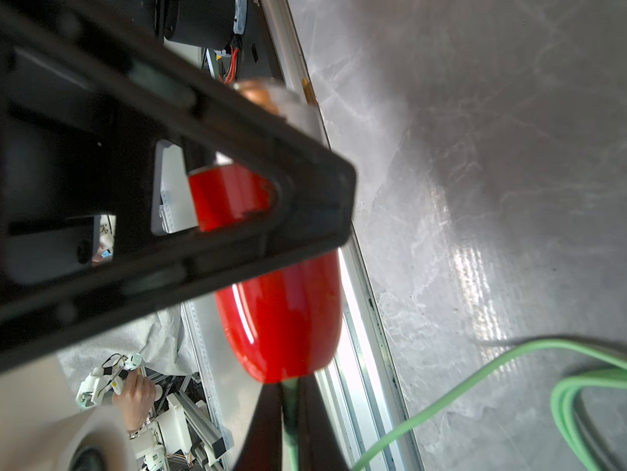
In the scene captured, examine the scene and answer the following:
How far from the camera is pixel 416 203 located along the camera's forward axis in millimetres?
161

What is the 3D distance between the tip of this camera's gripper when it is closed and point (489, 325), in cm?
11.1

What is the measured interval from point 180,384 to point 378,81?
1.042 metres

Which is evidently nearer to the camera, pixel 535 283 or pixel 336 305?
pixel 336 305

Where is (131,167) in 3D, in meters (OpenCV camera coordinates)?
(-0.071, -0.024, 0.096)

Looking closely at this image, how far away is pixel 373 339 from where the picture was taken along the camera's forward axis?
0.690 ft

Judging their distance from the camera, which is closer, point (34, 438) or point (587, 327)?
point (34, 438)

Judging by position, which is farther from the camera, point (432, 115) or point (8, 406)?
point (432, 115)

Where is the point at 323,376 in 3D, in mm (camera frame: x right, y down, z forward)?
(8, 126, 259)

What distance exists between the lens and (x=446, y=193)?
14.8 cm

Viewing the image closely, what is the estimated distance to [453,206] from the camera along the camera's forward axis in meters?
0.146

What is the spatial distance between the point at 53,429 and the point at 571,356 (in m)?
0.198

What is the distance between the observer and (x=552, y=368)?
132 mm

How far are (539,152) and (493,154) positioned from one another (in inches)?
0.63

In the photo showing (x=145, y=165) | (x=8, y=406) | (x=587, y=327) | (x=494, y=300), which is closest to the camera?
(x=8, y=406)

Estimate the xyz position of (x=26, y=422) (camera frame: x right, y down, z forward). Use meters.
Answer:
(-0.085, 0.052, 0.072)

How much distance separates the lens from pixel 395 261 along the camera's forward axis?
17.9cm

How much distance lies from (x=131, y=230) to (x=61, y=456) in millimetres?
66

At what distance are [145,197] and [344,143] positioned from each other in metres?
0.134

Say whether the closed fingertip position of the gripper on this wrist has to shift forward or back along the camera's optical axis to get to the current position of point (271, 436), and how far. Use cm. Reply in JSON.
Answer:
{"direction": "back", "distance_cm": 3.1}

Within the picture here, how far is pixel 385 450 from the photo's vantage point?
0.223 metres

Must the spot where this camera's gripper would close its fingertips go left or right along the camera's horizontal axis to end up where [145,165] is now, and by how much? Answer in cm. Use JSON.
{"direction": "left", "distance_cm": 5.8}

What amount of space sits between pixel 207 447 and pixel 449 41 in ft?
2.540

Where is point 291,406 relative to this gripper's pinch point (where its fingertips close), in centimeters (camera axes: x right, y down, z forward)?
(0.1, -0.4, -2.1)

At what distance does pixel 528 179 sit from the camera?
4.84 inches

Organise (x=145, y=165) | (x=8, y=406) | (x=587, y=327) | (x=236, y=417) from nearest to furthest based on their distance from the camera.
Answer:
1. (x=8, y=406)
2. (x=145, y=165)
3. (x=587, y=327)
4. (x=236, y=417)

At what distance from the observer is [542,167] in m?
0.119
